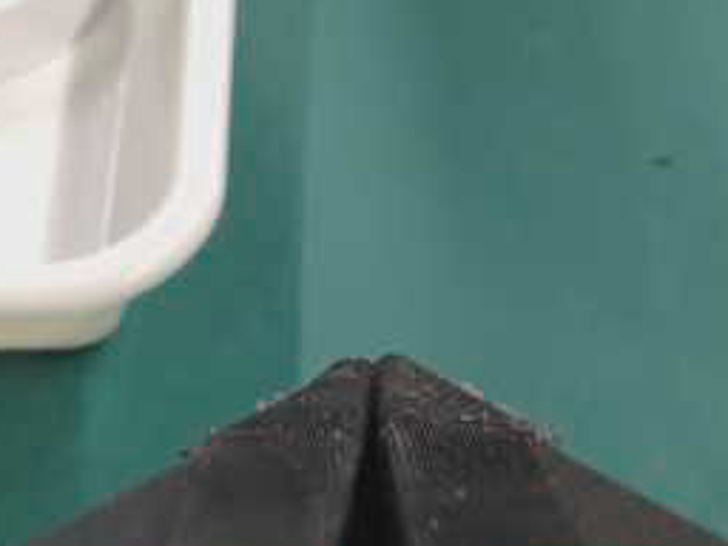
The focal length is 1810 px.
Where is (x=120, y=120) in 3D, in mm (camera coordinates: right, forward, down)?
(-51, 381, -32)

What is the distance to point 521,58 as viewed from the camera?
39.6 centimetres

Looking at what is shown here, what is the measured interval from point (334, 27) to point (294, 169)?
4.8 centimetres

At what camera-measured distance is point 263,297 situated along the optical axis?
34.3cm

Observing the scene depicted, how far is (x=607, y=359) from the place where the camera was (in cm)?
33.4

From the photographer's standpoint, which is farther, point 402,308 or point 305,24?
point 305,24

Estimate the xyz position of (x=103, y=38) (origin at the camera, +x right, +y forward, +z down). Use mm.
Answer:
(-57, 399, -52)

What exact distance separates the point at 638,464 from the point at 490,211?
68 millimetres

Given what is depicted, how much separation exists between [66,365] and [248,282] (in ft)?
0.128

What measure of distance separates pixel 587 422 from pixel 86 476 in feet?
0.292

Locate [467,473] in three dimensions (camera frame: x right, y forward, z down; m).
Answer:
(0.007, 0.117, 0.013)

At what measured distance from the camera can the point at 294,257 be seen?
1.152 feet

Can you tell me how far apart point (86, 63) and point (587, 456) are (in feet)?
0.479

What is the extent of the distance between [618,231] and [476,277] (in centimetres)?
3.1

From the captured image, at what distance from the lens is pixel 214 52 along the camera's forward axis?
1.106 ft

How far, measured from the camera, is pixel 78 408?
0.324 meters

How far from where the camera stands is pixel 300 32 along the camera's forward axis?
402mm

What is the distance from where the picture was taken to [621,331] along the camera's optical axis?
33.8 centimetres

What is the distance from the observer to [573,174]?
37.0 centimetres
